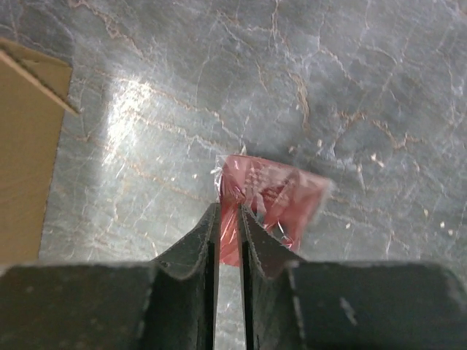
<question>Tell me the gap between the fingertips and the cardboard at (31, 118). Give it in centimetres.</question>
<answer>approximately 10.5 cm</answer>
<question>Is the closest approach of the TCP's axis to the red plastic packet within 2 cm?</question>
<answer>nope</answer>
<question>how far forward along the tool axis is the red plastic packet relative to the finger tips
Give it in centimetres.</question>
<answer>approximately 1.2 cm</answer>
